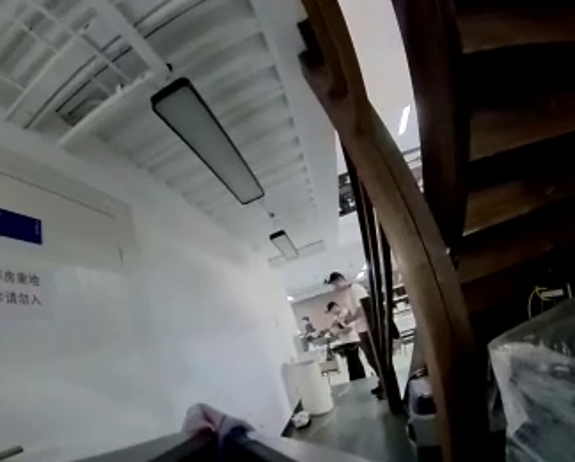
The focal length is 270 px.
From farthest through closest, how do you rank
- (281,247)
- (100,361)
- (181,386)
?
(281,247) → (181,386) → (100,361)

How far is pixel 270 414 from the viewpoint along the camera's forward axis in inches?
88.71

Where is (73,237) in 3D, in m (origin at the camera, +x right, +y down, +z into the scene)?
(-0.907, -0.021, 0.939)

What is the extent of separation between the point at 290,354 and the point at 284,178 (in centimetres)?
274.6

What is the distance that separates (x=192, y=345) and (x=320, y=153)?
1809 millimetres

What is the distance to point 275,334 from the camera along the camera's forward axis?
353.9 cm

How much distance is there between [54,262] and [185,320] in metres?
0.93

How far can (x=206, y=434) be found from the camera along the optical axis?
8.3cm

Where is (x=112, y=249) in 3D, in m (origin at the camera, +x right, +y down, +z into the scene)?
(-0.859, 0.057, 1.159)

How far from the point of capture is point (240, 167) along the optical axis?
175.8 cm

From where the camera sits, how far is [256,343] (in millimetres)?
2663

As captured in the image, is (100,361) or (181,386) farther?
(181,386)

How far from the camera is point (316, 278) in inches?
209.69

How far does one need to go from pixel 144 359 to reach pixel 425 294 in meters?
1.21

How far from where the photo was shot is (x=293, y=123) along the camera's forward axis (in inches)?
80.43

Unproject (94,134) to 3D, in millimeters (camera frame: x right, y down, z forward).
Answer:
(-1112, -656, 1383)

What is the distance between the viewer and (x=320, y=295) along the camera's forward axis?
16.918ft

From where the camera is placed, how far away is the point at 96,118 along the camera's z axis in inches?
40.96

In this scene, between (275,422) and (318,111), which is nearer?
(318,111)

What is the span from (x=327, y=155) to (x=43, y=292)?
216.8 cm

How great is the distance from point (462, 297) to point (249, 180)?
1474 millimetres

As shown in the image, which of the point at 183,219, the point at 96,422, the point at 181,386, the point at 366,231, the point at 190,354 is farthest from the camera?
the point at 183,219

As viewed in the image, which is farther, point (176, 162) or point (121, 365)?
point (176, 162)
